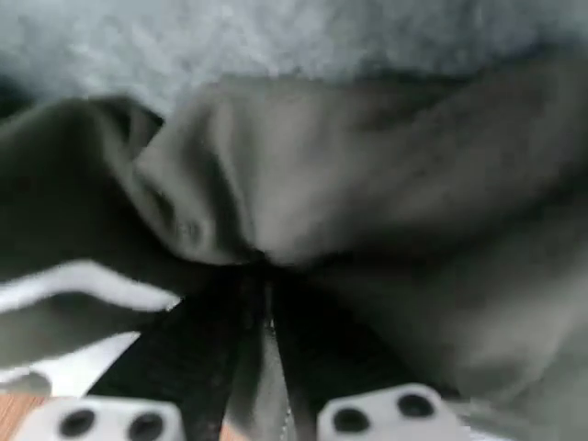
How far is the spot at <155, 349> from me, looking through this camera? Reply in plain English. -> The range from the camera to the spot at <155, 349> is 9.3 cm.
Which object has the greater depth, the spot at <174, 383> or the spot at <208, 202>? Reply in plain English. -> Between the spot at <174, 383> and the spot at <208, 202>, the one lying at greater depth is the spot at <208, 202>.
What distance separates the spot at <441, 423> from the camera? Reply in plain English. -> The spot at <441, 423> has a depth from the camera of 7.2 cm.
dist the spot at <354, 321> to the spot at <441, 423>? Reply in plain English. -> Measured point to point, the spot at <354, 321> and the spot at <441, 423> are 3.5 cm apart.
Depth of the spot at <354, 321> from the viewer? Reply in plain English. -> The scene depth at the spot at <354, 321> is 10.4 cm.
